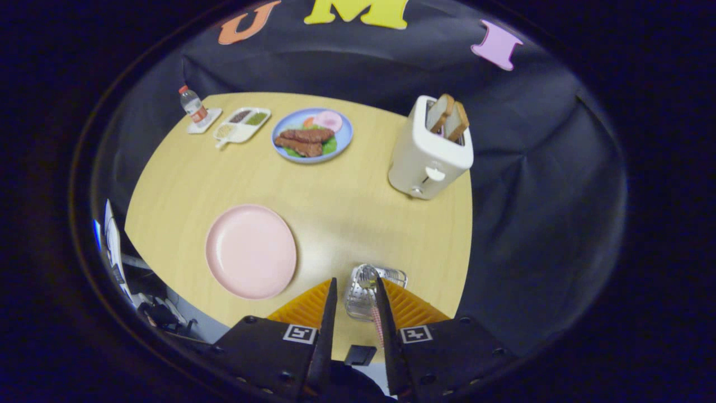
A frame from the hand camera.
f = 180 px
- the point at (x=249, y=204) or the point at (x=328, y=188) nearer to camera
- The point at (x=249, y=204).
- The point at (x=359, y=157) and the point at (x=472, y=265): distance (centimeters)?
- 61.4 cm.
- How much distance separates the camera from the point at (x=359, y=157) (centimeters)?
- 41.9 cm.
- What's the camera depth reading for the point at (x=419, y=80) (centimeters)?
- 43.0 cm.
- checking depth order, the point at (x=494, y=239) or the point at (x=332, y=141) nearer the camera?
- The point at (x=332, y=141).
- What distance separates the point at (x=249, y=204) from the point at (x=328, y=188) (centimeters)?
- 17.1 cm.
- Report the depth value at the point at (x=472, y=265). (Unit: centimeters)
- 57.4 cm.
